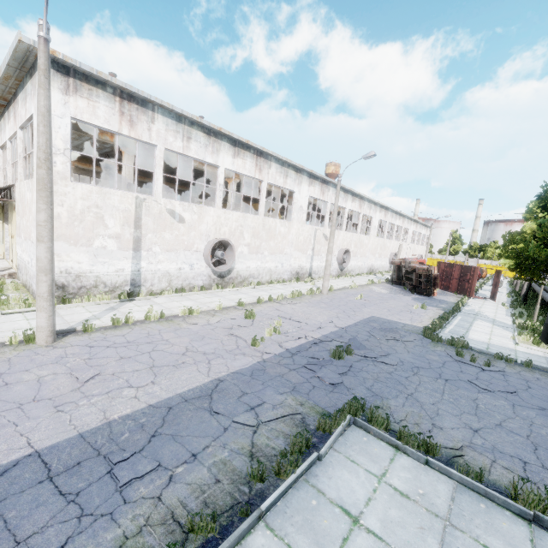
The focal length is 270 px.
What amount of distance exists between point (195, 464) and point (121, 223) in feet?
40.3

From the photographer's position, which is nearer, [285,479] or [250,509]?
[250,509]

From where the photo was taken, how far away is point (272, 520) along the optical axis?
3.92 metres

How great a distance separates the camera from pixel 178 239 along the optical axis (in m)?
16.0

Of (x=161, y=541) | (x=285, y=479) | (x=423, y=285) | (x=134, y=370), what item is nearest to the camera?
(x=161, y=541)

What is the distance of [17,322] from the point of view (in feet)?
32.2

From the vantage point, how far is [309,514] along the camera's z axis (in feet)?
13.3

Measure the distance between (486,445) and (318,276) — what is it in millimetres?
23193

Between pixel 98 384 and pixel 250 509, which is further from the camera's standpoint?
pixel 98 384

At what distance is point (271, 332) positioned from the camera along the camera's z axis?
1097 cm

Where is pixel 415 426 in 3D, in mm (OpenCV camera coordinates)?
(3273, 3530, 6328)

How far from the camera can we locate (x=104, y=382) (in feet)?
22.2

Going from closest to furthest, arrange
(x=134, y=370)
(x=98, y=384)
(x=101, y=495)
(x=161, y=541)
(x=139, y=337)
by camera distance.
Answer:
1. (x=161, y=541)
2. (x=101, y=495)
3. (x=98, y=384)
4. (x=134, y=370)
5. (x=139, y=337)

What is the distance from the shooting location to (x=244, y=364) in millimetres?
8484

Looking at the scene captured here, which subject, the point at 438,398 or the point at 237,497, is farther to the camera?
the point at 438,398

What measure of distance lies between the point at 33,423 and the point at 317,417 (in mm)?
5701

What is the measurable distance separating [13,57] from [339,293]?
72.0ft

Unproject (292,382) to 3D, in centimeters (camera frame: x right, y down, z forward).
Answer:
(52, 305, 773)

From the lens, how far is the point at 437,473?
506 centimetres

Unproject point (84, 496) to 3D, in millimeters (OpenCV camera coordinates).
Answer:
(-2750, 3222, 3973)

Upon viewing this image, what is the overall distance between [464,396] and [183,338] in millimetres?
9126

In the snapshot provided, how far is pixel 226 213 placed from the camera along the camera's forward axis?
60.2 ft

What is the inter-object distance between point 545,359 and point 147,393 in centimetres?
1570
